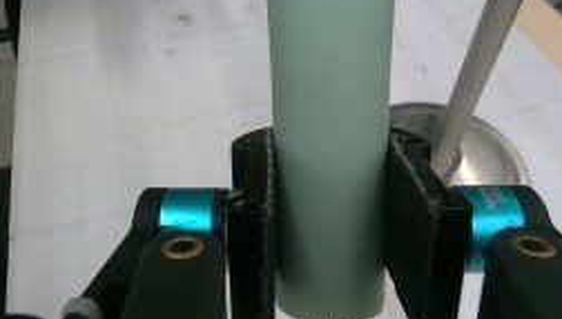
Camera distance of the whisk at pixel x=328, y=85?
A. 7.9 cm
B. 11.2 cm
A. 7.9 cm

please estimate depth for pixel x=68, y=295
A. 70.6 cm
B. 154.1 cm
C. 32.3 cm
C. 32.3 cm

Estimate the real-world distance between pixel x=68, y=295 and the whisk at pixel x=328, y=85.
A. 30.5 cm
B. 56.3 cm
A. 30.5 cm

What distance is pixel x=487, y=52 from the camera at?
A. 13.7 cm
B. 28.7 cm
B. 28.7 cm

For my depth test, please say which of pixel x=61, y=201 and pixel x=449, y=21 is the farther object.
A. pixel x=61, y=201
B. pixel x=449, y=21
B. pixel x=449, y=21

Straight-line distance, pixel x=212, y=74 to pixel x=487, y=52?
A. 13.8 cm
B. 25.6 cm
B. 25.6 cm

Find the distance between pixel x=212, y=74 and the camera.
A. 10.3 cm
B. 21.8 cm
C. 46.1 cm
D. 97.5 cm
C. 46.1 cm

